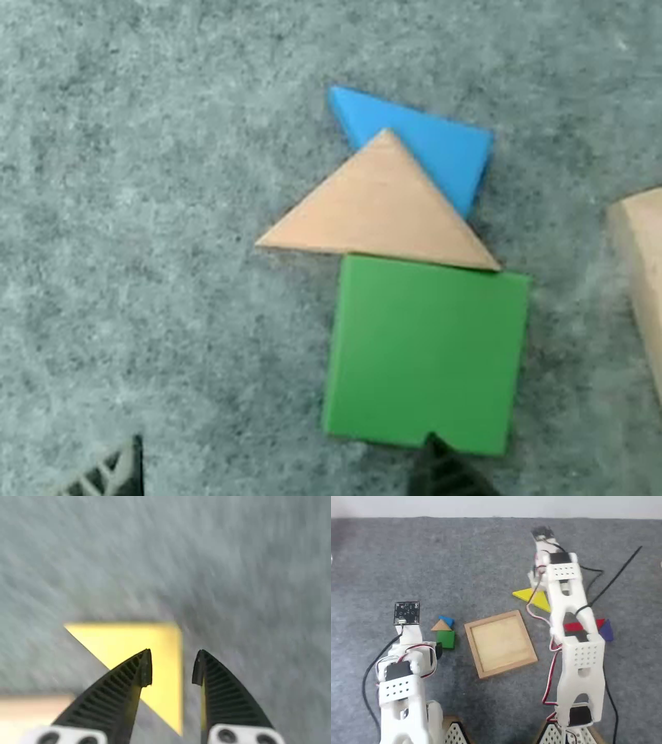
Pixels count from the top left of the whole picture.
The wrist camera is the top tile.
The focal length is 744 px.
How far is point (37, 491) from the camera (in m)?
0.144
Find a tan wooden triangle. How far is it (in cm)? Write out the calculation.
Location: (381, 204)
Endpoints: (378, 255), (391, 130)
Apparent span = √((391 − 378)² + (255 − 130)²) = 126 px
Physical span ≈ 2.2 cm
Depth = focal length × physical span ÷ apparent span = 744 × 2.2 ÷ 126 = 13.0 cm
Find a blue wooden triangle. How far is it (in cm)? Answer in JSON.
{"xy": [427, 136], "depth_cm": 13.7}
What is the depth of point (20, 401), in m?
0.146
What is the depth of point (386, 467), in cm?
14.0
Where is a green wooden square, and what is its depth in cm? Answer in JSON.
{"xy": [427, 352], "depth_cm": 12.9}
